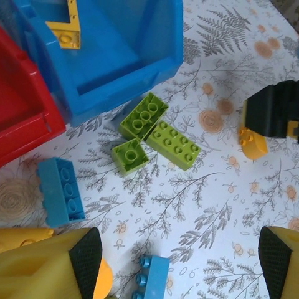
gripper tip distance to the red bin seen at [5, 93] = 10.7 inches
